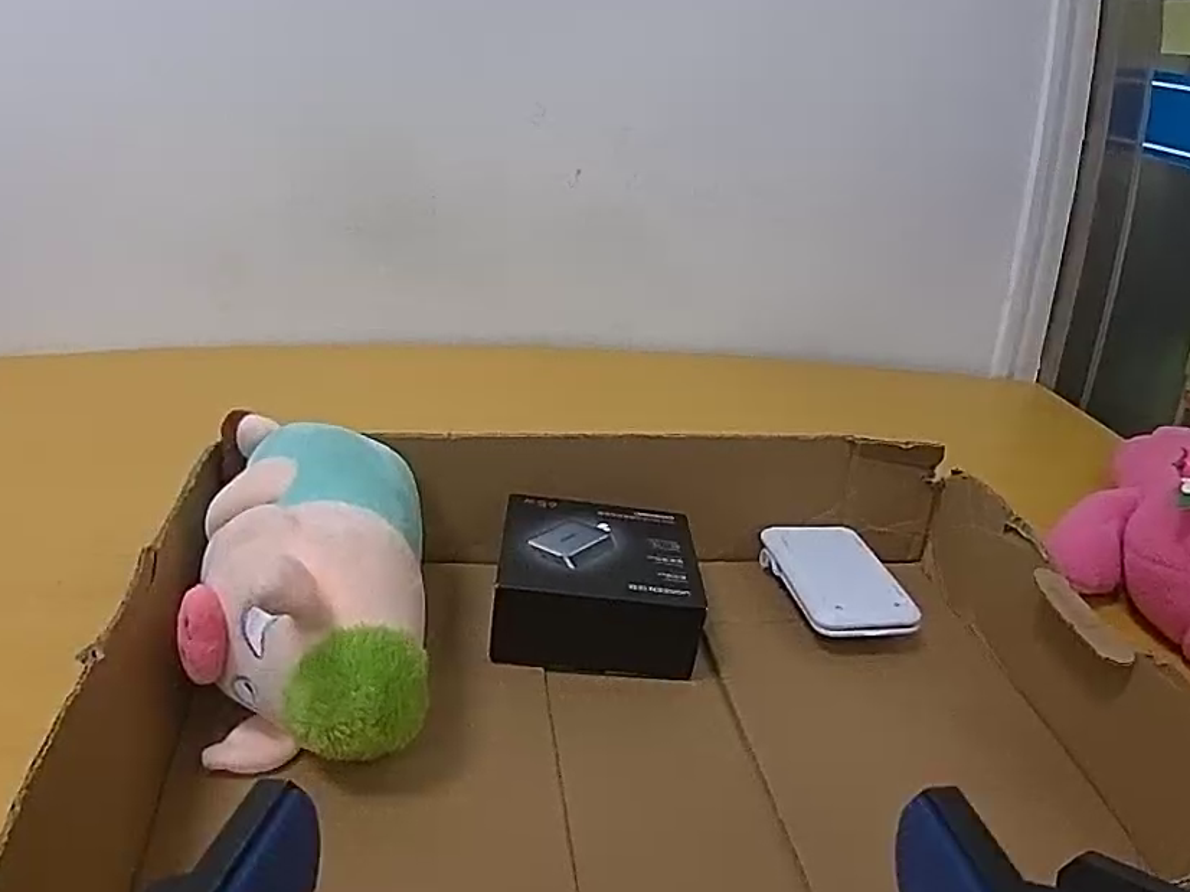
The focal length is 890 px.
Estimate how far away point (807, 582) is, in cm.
47.1
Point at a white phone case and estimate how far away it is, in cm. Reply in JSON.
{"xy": [827, 567], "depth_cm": 48.9}
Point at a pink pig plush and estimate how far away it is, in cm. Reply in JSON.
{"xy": [1187, 533], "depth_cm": 46.7}
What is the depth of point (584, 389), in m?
0.814
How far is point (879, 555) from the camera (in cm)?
55.2
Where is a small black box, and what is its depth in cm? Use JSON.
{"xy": [595, 585], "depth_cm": 41.5}
